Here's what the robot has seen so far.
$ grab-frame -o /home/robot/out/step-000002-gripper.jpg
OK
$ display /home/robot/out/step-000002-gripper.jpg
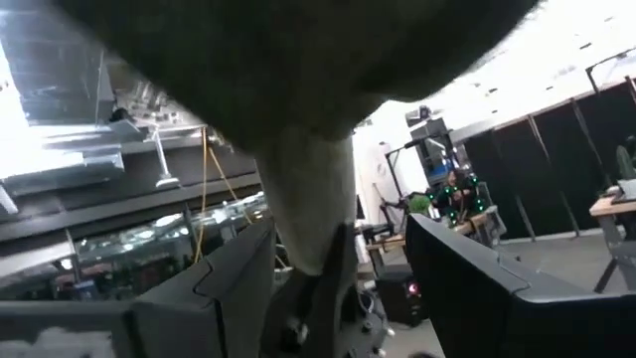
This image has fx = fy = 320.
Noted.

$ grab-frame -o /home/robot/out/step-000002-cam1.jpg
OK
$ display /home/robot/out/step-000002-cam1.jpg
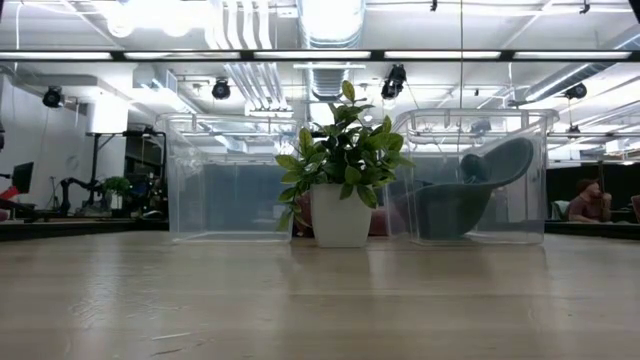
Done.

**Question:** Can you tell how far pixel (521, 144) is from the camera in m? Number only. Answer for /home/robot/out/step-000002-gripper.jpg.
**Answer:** 4.37

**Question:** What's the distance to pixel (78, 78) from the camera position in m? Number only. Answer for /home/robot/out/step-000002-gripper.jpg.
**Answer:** 1.80

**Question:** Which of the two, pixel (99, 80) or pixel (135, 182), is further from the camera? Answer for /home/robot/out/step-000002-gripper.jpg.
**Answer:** pixel (135, 182)

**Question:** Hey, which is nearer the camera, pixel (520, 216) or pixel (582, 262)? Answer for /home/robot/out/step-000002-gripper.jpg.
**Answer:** pixel (582, 262)

